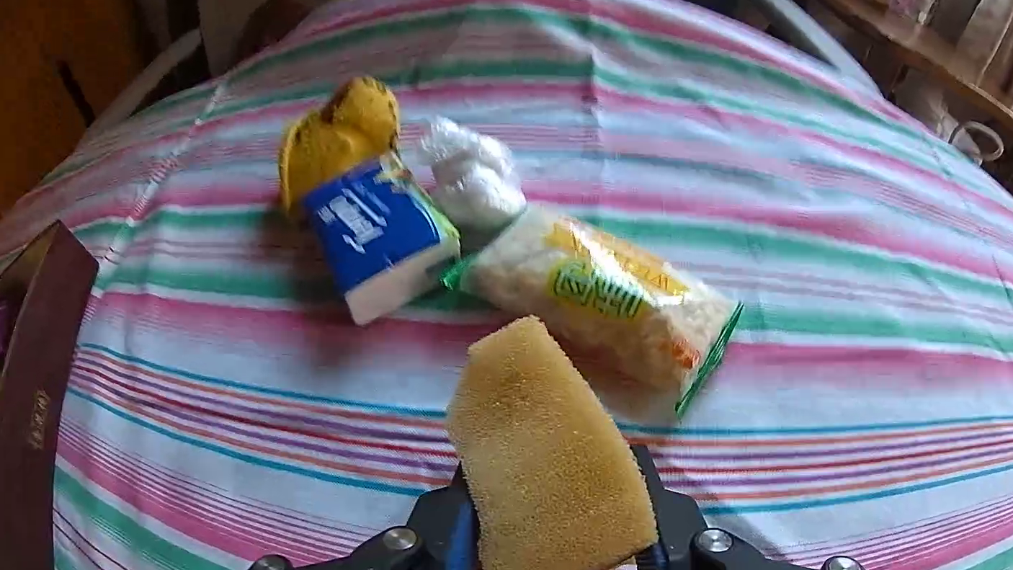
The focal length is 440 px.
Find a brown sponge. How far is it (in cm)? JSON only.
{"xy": [555, 483], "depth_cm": 9.3}
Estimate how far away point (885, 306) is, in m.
0.193
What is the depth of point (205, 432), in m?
0.148
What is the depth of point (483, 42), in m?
0.258
